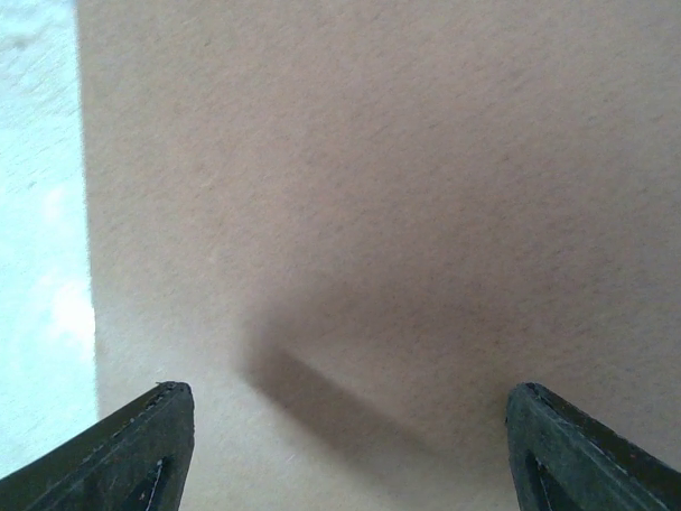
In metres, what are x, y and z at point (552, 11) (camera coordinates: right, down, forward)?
(0.045, -0.051, 0.091)

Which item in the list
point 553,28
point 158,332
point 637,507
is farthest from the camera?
point 158,332

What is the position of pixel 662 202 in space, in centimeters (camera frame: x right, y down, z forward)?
(6.6, -1.1, 8.8)

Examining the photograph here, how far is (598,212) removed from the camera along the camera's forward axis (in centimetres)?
9.1

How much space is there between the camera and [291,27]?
0.104 metres

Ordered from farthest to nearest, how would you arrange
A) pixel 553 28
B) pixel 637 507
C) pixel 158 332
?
pixel 158 332 > pixel 553 28 > pixel 637 507

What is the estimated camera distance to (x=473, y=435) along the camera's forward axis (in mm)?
100

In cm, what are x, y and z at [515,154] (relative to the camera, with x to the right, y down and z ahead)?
(3.8, -2.2, 9.4)

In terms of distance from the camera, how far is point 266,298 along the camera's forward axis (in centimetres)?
11.0

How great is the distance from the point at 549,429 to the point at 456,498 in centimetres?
4.0

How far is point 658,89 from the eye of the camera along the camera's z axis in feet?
0.285

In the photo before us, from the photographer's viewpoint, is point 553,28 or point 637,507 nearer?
point 637,507

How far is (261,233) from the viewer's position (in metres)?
0.110

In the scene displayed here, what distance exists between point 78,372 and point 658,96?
0.525 ft

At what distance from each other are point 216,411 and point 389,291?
0.186 ft

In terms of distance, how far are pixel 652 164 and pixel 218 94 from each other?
0.099 m

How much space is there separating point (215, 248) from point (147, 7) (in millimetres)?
65

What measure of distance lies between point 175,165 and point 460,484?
0.106 m

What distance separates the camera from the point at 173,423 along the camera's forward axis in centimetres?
8.6

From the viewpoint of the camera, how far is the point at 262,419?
0.371 feet

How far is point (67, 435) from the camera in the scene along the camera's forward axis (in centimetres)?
12.9

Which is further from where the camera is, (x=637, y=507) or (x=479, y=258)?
(x=479, y=258)
